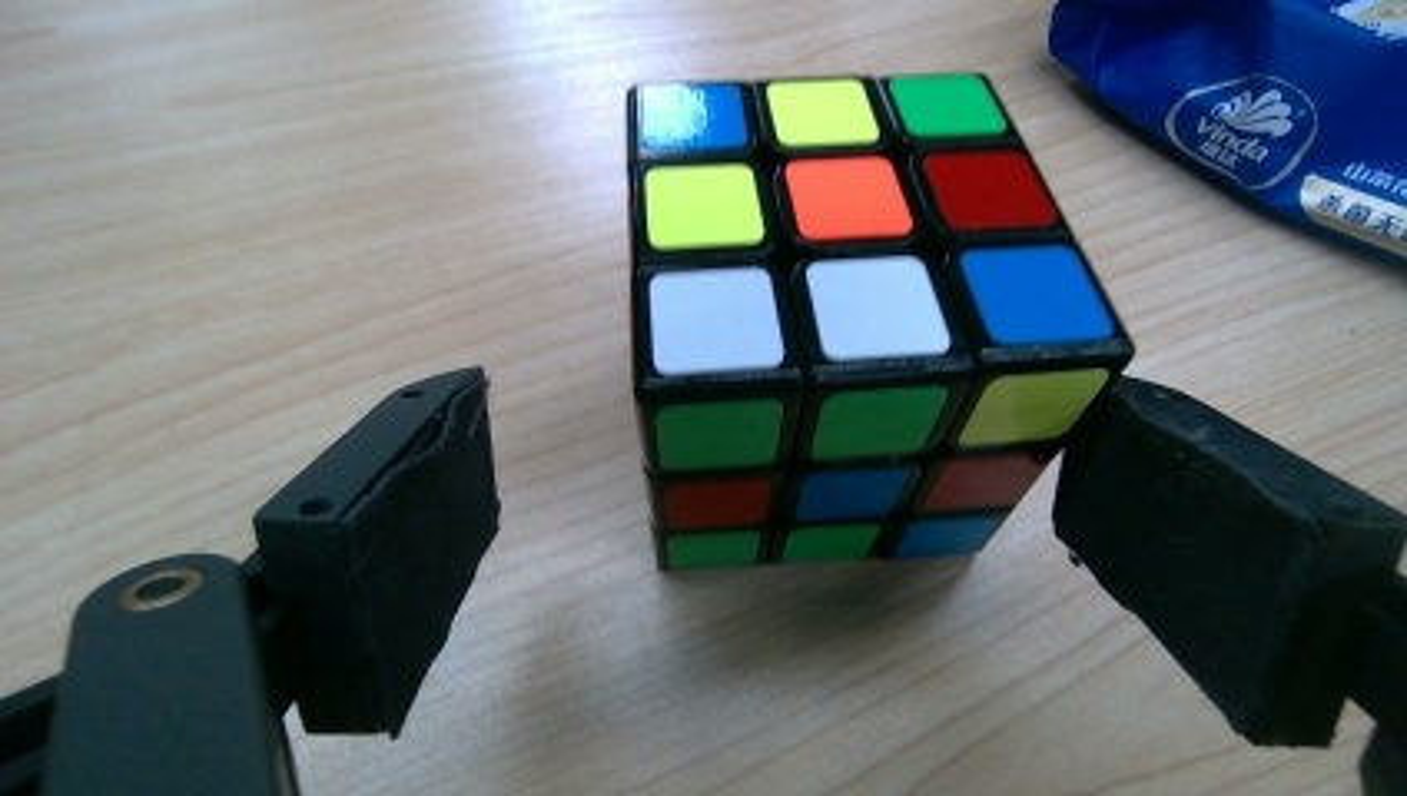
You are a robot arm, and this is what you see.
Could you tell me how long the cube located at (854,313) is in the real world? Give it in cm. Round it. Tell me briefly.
My estimate is 8 centimeters.
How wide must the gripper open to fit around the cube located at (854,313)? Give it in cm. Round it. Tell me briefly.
Looks like 5 centimeters.
